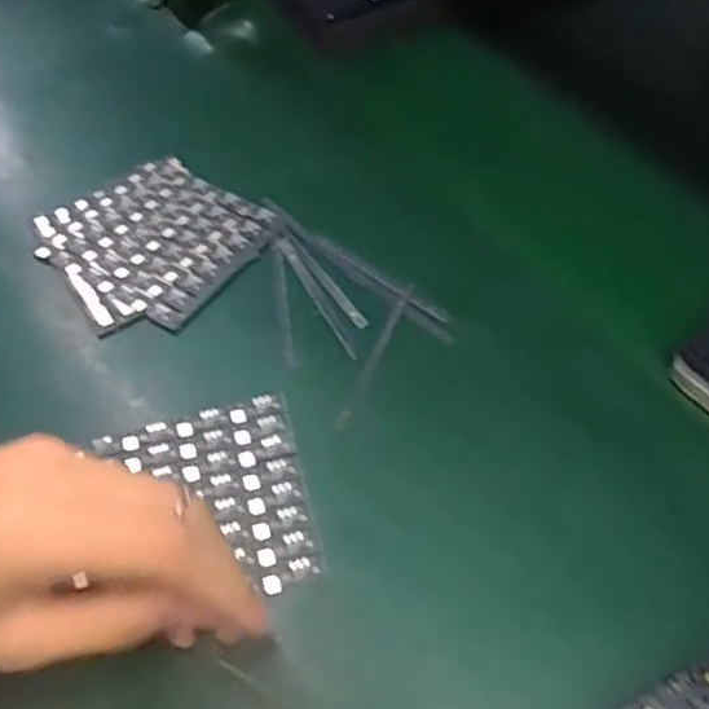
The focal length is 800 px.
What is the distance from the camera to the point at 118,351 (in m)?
0.41

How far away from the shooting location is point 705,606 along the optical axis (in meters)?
0.29

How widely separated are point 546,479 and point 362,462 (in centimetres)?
8.0

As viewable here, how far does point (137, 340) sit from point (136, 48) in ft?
0.84

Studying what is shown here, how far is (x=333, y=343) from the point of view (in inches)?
15.54

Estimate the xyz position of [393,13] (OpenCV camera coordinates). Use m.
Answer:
(0.027, -0.231, 0.541)

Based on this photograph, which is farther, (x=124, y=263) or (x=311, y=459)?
(x=124, y=263)

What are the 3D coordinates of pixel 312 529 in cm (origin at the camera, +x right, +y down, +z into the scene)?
(-1.8, 7.4, 33.4)

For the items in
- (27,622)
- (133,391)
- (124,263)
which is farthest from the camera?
(124,263)

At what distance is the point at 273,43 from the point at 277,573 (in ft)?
1.22

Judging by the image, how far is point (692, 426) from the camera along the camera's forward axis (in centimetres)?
35.3

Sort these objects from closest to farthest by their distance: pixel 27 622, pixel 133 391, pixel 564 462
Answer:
pixel 27 622 < pixel 564 462 < pixel 133 391

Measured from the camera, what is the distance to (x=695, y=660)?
27.1 cm

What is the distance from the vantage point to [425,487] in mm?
343

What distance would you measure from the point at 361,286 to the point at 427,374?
0.07 m

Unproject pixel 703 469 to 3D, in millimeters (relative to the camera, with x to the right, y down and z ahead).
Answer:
(147, 48, 332)

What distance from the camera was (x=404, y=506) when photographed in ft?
1.11

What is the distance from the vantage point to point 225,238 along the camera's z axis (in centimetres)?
44.1

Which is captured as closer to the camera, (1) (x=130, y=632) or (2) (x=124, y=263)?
(1) (x=130, y=632)

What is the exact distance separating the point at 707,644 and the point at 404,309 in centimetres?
20.3

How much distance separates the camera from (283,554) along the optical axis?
32.8 centimetres

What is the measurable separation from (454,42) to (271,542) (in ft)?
1.19

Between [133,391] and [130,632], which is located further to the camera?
[133,391]
